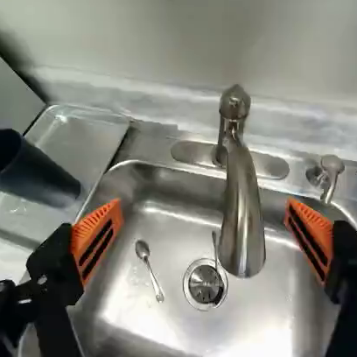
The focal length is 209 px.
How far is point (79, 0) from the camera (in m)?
0.348
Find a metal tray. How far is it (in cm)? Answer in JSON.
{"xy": [80, 125], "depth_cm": 54.0}
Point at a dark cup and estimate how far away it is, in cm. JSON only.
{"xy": [21, 168], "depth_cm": 30.4}
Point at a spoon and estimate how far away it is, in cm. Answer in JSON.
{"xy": [149, 270], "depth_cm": 55.6}
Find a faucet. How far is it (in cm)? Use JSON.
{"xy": [240, 208], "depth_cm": 21.6}
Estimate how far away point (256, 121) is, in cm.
45.9
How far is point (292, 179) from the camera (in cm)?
44.2
